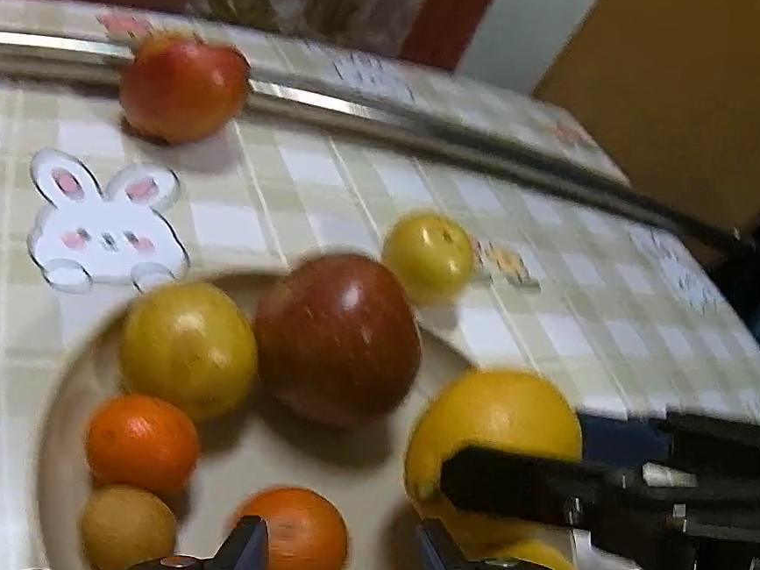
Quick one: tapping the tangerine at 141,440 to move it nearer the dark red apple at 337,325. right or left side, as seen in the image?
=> left
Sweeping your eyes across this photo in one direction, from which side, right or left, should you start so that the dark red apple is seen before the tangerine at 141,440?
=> right
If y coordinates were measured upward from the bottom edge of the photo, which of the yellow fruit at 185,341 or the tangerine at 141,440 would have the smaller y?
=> the tangerine
